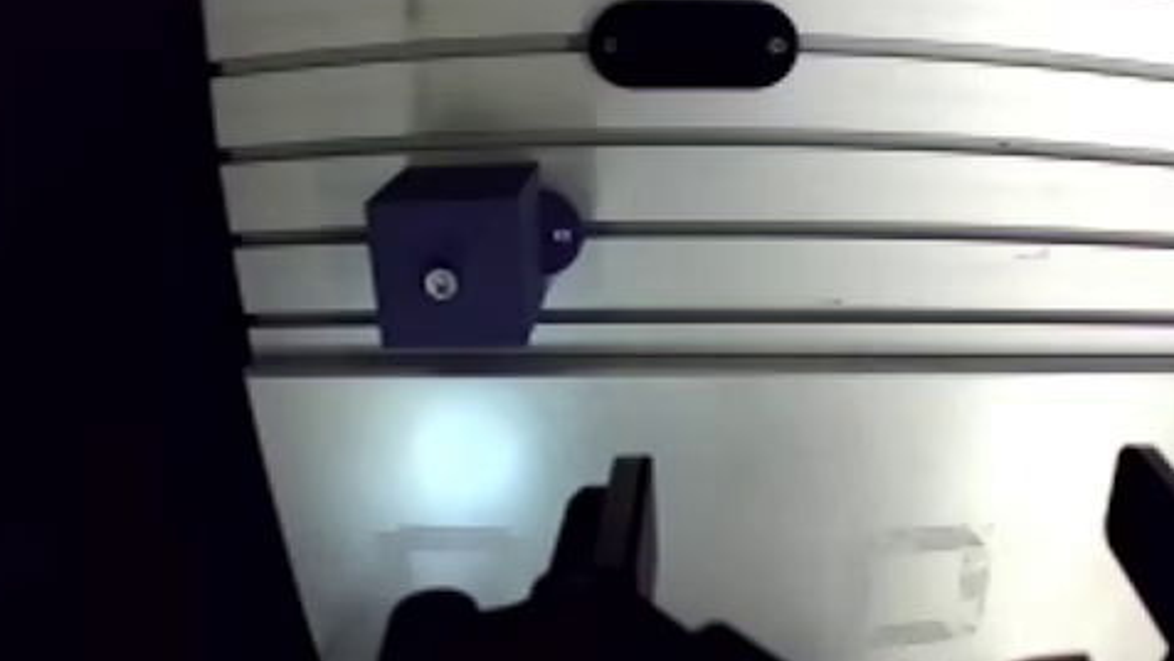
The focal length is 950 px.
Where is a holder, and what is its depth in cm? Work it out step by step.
Pixel: (694, 43)
Endpoints: (580, 44), (800, 44)
Size in pixels = 800 - 580 = 220 px
Physical size ≈ 11.0 cm
Distance from the camera = focal length * physical size / size in pixels = 950 * 11.0 / 220 = 47.5 cm
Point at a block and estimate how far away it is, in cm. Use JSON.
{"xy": [455, 257], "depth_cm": 43.2}
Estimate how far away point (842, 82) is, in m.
0.472
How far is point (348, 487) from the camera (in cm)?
55.2
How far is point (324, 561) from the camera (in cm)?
57.4
